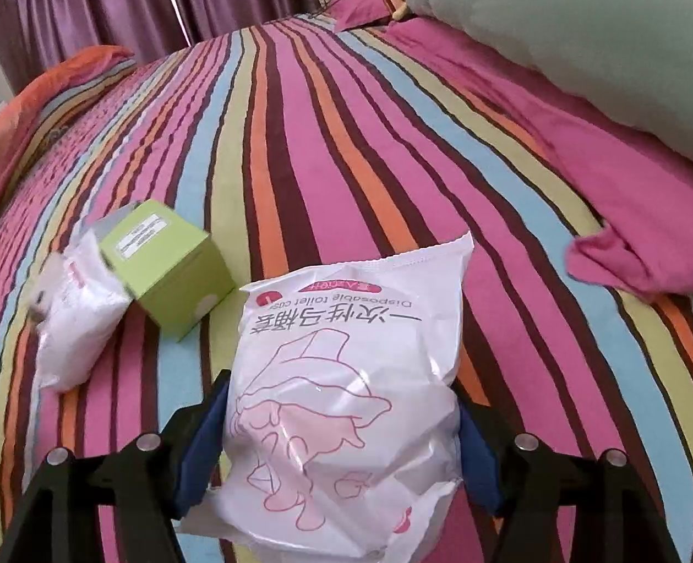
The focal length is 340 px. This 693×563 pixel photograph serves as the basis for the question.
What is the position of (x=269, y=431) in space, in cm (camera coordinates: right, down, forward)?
(-2.0, 3.9, 8.1)

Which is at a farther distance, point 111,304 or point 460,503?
point 111,304

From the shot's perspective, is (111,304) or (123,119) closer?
(111,304)

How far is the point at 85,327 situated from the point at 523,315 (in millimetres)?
265

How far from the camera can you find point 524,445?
0.226 feet

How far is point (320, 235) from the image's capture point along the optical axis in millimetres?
232

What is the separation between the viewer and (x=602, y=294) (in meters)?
0.173

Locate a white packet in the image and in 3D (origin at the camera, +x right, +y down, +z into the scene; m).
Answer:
(347,394), at (0.000, 0.030, 0.085)

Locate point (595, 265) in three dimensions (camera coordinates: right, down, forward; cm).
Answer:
(16.7, -1.1, 18.2)

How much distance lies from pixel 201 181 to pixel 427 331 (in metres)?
0.283

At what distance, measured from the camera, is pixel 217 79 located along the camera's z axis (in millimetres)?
529

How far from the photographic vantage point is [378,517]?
69 millimetres

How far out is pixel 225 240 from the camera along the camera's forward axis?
0.243m

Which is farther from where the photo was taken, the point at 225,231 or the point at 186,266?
the point at 225,231

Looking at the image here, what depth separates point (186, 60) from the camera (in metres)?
0.782

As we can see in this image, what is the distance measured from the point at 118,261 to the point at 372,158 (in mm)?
219

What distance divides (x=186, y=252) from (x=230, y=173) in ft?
0.509

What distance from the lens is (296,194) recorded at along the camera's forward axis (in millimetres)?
265
